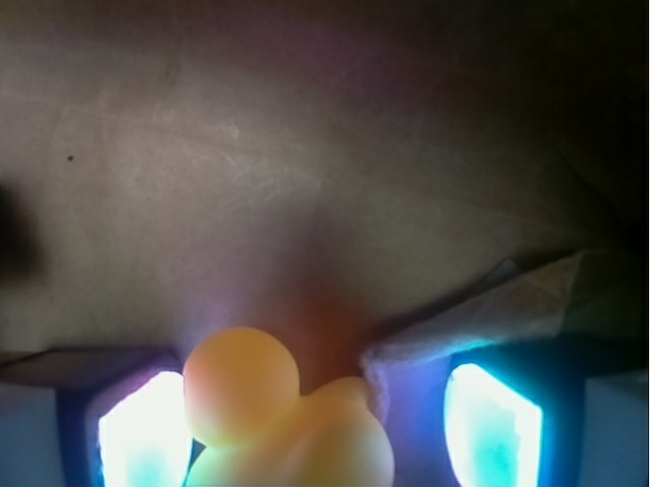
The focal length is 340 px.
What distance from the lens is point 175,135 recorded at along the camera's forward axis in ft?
0.260

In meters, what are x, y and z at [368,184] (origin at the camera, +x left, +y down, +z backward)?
(-0.014, -0.015, -0.080)

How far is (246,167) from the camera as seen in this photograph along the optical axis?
0.080 m

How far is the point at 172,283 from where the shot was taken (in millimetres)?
82

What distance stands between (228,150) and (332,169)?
0.025 meters

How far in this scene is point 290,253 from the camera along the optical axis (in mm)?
80

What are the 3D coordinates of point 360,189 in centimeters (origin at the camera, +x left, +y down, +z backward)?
(-1.2, -1.4, -8.0)

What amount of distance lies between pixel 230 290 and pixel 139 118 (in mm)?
47

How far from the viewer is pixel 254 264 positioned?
81mm

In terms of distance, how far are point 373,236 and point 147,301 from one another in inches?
2.27

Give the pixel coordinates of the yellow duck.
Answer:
[284, 416]

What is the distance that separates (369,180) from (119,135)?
0.061 metres

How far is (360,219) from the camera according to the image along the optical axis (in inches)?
3.15

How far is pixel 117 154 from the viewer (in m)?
0.079

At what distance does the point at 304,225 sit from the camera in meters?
0.080
